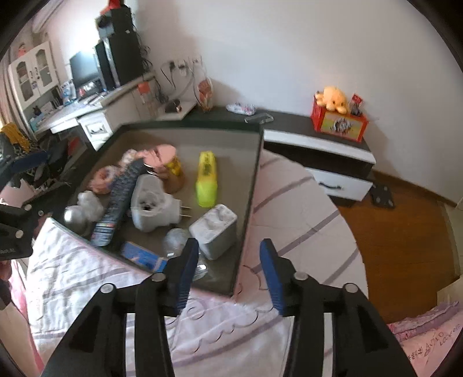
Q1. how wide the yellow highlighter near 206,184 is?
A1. 0.026 m

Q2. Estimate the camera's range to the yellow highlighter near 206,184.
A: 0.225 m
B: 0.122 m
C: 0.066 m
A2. A

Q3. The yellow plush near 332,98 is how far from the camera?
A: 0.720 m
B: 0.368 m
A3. A

